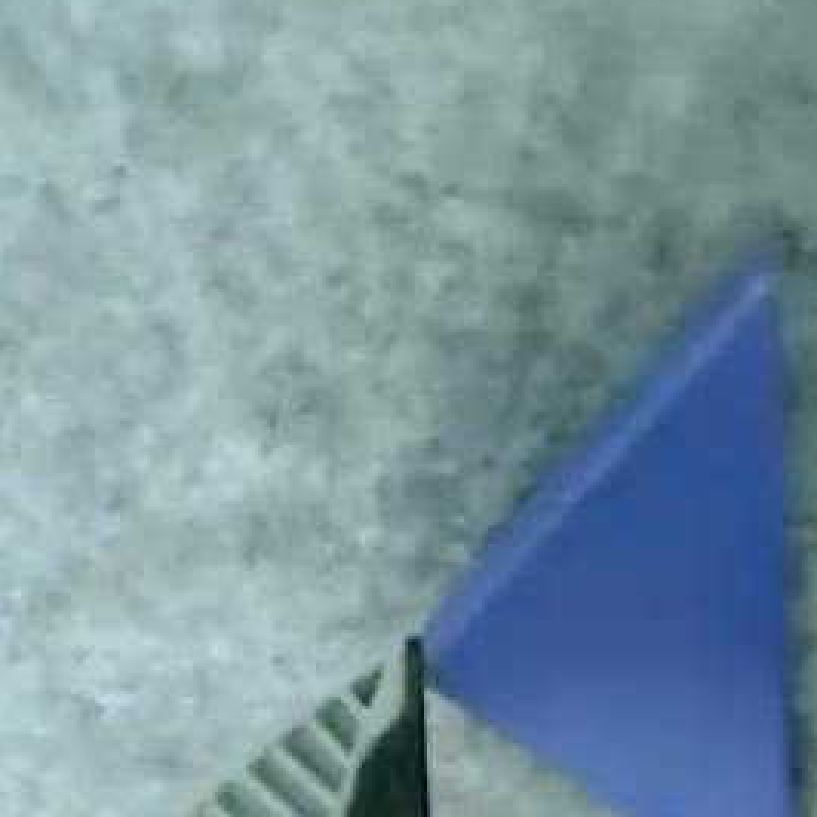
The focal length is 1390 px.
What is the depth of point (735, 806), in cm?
13.0
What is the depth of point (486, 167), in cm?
11.4
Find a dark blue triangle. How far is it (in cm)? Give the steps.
Position in the image: (649, 594)
Edges: (449, 594), (786, 589)
Apparent span = sqrt((786 - 449)^2 + (594 - 589)^2) = 337 px
Actual span ≈ 3.0 cm
Depth = focal length * actual span / apparent span = 1390 * 3.0 / 337 = 12.4 cm
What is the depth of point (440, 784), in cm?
13.9
